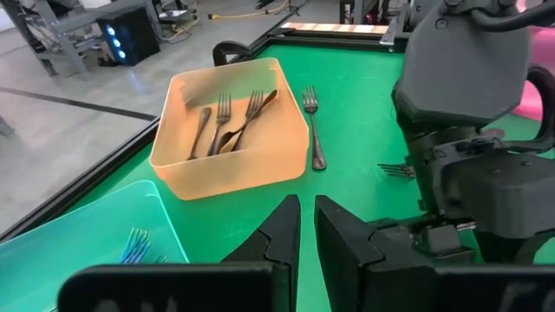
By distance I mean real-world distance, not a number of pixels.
The point at (x=64, y=235) lies at a distance from the point at (x=108, y=182) of about 5.5 in.
From the viewpoint of this photo, the point at (x=519, y=184) is 5.5 in away.
The estimated depth of the point at (x=64, y=235) from the camera is 10.5 in.
Along the camera's viewing axis, the point at (x=213, y=23) is 151.8 in out.
